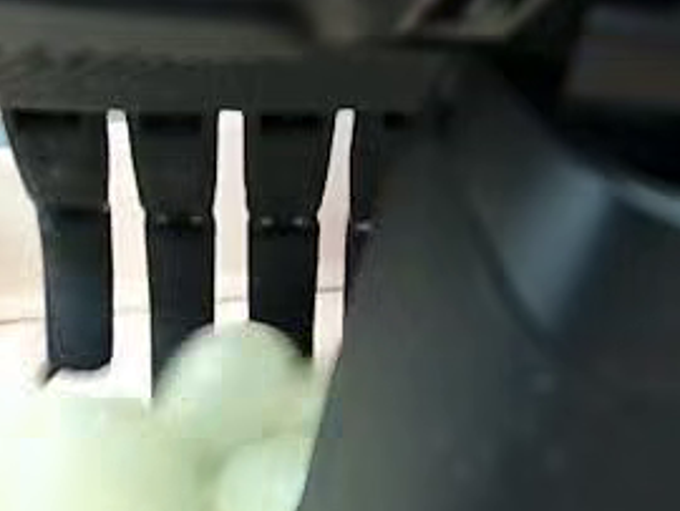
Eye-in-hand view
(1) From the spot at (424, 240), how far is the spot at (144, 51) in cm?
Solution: 2.7 cm
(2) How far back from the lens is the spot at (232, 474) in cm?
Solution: 10.5 cm
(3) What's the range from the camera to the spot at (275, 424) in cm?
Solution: 11.4 cm
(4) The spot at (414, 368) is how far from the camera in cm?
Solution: 6.3 cm
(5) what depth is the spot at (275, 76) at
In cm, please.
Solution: 7.7 cm
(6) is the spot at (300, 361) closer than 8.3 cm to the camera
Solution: nope
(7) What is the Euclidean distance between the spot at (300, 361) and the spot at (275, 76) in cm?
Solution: 6.1 cm
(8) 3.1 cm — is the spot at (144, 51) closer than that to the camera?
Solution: nope
